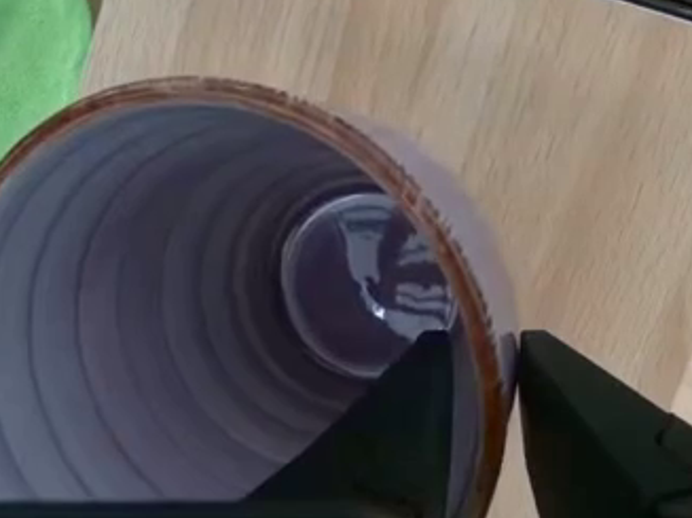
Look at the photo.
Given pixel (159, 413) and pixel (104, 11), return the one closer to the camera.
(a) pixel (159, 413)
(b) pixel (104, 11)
a

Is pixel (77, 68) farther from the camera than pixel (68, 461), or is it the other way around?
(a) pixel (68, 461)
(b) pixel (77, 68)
b

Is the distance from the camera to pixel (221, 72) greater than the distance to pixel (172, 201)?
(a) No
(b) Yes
b

